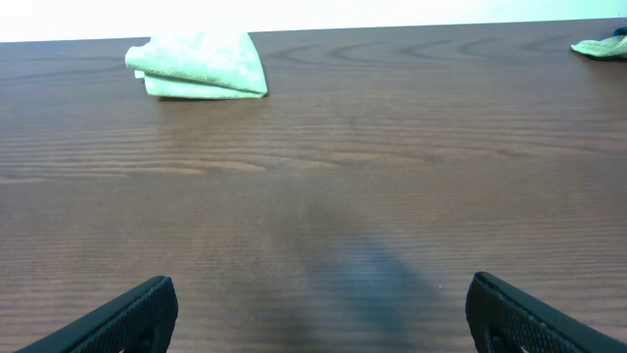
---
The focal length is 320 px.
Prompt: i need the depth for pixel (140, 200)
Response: about 29.6 centimetres

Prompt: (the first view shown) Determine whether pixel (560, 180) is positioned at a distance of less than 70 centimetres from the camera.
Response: yes

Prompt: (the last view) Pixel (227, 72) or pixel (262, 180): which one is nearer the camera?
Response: pixel (262, 180)

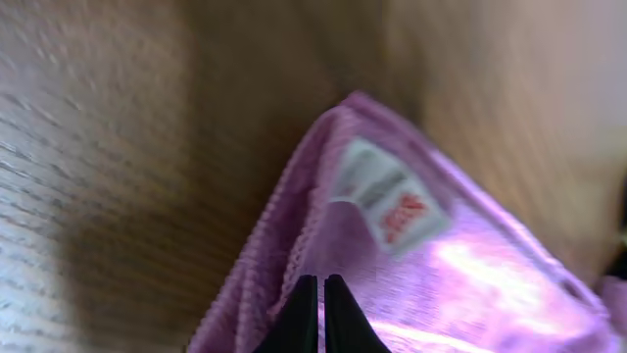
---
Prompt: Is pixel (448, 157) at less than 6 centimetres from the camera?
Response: no

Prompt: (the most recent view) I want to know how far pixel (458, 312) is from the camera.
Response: about 15.9 centimetres

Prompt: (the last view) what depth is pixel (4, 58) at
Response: about 6.1 centimetres

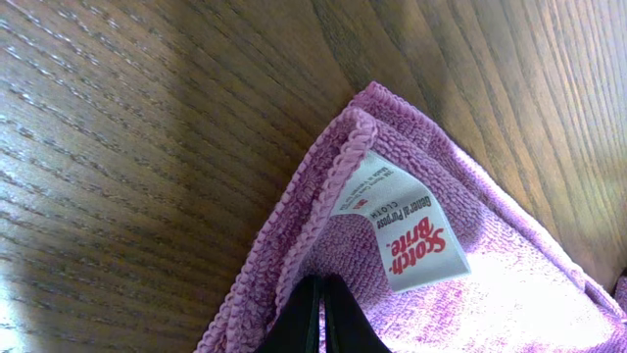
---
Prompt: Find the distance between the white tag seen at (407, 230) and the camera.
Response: about 9.6 centimetres

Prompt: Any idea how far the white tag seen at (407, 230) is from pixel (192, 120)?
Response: about 6.7 centimetres

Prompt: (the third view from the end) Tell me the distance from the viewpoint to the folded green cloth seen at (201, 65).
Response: about 37.8 centimetres

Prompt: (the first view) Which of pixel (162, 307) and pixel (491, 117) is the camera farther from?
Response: pixel (491, 117)

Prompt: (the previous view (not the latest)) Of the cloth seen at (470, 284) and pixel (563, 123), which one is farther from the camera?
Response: pixel (563, 123)

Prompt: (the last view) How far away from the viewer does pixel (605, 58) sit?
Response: about 17.2 centimetres

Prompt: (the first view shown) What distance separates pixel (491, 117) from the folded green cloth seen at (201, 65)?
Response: about 35.1 centimetres

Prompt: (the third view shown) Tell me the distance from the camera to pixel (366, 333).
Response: about 6.1 centimetres

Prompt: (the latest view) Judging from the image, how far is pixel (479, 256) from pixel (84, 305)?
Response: about 13.4 centimetres

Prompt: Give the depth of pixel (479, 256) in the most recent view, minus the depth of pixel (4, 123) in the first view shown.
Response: -25.6 centimetres

